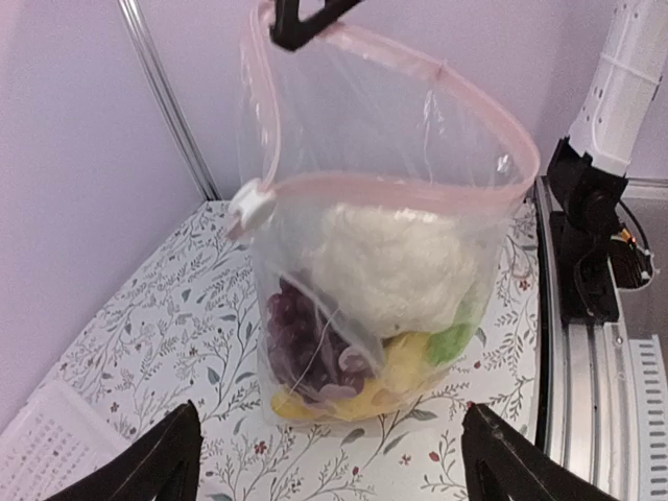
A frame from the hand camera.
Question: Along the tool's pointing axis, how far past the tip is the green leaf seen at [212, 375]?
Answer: 23.1 centimetres

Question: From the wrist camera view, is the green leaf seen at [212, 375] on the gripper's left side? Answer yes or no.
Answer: yes

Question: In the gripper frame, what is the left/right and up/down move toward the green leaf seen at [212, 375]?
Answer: left 14.6 centimetres, then down 22.8 centimetres

